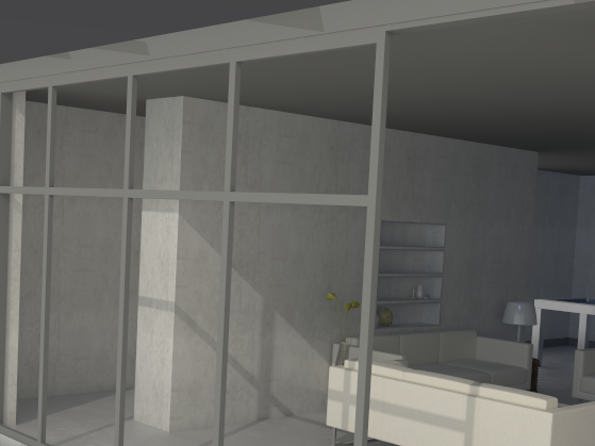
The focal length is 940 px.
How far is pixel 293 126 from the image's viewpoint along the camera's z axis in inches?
306

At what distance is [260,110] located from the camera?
7521mm

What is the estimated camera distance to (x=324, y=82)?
5.93 m

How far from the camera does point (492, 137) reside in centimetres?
885

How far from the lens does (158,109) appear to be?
7261mm

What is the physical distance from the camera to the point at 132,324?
8.71 meters

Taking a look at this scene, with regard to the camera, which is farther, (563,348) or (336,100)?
(563,348)

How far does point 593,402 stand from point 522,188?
174 inches

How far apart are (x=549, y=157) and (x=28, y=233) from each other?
19.2 feet

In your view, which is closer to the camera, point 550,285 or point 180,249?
point 180,249

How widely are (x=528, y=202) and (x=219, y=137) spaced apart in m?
4.17

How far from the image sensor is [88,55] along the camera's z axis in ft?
19.5

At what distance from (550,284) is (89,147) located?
7.56 m

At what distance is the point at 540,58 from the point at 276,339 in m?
3.77

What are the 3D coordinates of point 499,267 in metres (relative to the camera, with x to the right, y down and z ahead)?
(2.11, 0.46, 9.77)

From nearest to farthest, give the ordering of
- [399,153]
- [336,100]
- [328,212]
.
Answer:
1. [336,100]
2. [328,212]
3. [399,153]

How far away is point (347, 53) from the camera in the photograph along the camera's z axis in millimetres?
4879

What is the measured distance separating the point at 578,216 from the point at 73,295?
8205 mm

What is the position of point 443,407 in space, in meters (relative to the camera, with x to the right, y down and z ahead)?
(0.94, 1.19, 6.03)

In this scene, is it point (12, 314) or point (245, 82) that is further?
point (12, 314)

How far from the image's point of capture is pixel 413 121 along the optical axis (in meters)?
7.87

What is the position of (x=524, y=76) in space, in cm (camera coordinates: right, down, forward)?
(125, -81, 525)

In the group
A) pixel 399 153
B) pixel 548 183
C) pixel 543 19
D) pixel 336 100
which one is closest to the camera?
pixel 543 19
